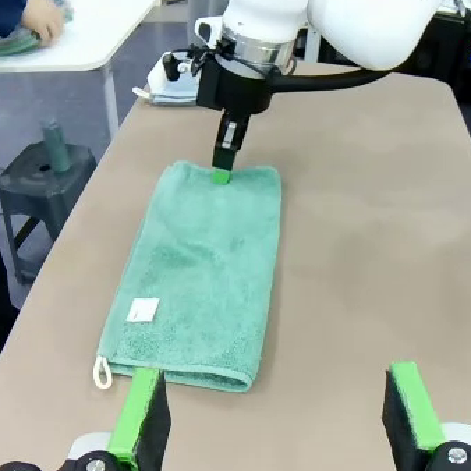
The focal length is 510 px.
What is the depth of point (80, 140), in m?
2.285
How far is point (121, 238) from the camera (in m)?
0.615
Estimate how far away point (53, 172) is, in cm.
143.3
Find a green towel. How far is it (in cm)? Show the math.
Pixel: (204, 254)
Edge pixels: (128, 259), (270, 282)
Apparent size = sqrt((270 - 128)^2 + (282 - 259)^2) = 144 px
Actual size: about 16.9 cm
Depth = focal length * actual size / apparent size = 510 * 16.9 / 144 = 59.9 cm
